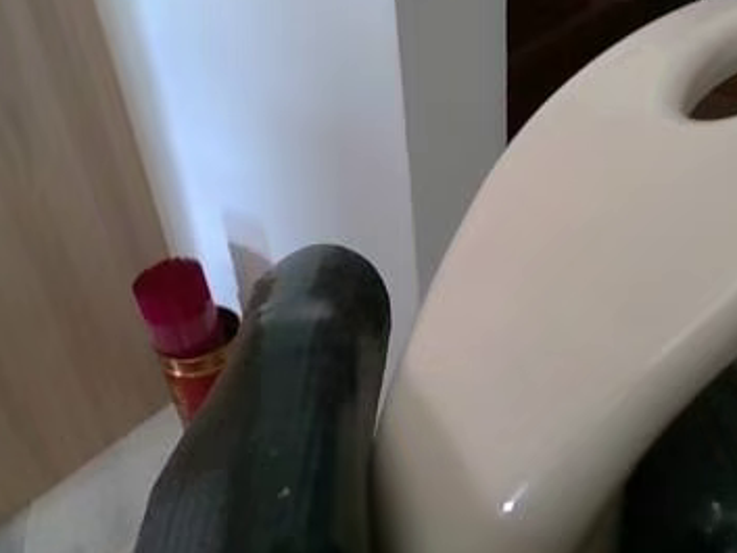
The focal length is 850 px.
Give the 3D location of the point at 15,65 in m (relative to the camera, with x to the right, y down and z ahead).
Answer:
(-0.354, -0.212, 0.849)

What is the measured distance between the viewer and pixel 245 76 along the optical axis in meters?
0.78

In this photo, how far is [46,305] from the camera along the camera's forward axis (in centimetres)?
95.7

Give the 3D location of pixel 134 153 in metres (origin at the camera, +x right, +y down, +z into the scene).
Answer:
(-0.269, -0.142, 0.978)

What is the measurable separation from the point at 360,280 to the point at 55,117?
35.21 inches

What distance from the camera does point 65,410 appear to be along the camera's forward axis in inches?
40.30

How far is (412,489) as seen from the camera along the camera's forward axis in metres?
0.06

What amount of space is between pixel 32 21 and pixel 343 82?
0.37 meters

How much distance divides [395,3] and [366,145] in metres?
0.13

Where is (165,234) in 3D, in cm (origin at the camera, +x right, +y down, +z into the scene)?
(-24.9, -5.1, 104.3)

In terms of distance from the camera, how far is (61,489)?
3.424 ft

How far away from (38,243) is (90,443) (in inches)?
11.44

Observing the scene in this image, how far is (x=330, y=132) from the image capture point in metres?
0.74

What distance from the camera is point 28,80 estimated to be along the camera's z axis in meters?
0.86

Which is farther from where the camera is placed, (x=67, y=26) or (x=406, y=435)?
(x=67, y=26)

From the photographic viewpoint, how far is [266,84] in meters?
0.76

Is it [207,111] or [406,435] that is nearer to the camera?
[406,435]

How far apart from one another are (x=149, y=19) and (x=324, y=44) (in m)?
0.25

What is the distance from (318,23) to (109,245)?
0.44 meters

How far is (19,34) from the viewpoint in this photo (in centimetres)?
84.4
